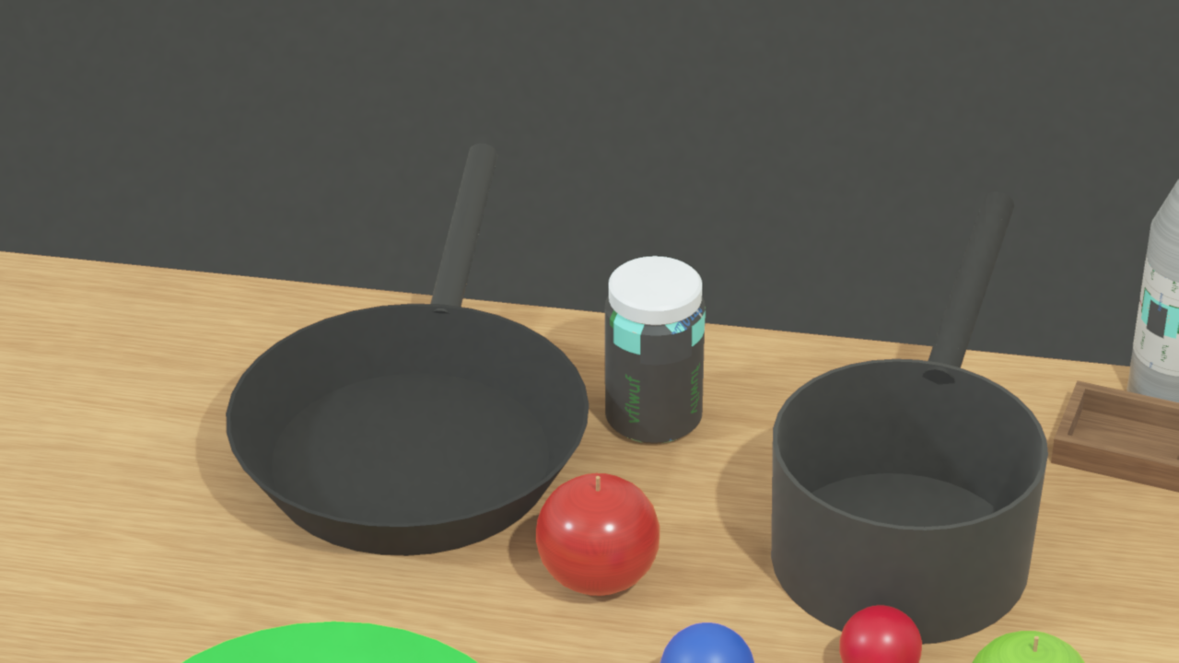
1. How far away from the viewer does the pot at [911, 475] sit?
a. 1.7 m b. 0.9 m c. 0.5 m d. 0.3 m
a.
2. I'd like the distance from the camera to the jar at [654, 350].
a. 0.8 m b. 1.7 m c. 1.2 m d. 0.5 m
b.
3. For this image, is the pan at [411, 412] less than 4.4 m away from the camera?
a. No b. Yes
b.
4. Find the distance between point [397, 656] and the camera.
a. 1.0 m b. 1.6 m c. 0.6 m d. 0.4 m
b.
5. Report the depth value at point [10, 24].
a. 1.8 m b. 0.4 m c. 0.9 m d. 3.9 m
d.
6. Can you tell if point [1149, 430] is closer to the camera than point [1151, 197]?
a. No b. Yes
b.
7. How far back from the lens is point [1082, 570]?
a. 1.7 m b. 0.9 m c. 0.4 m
a.
